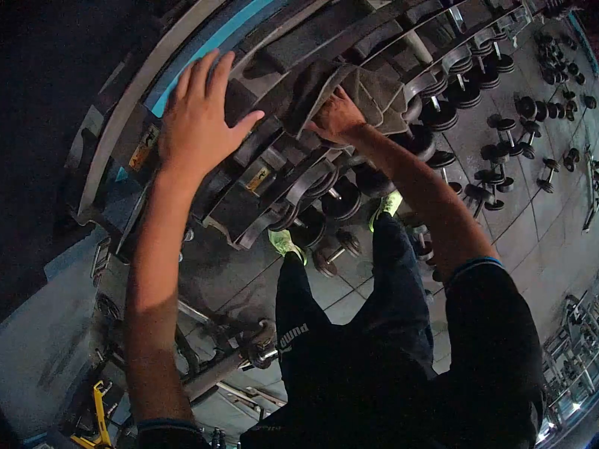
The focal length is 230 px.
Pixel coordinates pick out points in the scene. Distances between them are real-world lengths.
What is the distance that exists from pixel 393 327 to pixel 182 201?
507 mm

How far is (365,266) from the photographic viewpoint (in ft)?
4.477

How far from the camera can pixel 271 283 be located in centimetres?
142.2

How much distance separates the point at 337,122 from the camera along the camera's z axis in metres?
0.441

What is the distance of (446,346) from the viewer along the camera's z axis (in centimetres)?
38.7

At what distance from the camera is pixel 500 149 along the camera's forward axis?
965 mm

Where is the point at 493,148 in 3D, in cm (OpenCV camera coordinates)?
(118.3, -47.7, 99.1)

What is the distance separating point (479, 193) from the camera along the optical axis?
1099mm

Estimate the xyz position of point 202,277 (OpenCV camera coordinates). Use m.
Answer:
(-0.663, 0.361, 1.459)

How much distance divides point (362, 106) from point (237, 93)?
0.344 meters

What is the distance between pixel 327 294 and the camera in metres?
1.352

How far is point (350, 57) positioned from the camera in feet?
1.497

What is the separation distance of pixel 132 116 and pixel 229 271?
49.96 inches

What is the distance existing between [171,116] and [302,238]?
2.857 ft

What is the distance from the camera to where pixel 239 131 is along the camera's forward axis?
0.275 metres

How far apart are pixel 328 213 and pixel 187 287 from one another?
1.163 m

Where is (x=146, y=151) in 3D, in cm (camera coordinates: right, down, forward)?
(-24.3, -11.7, 29.4)
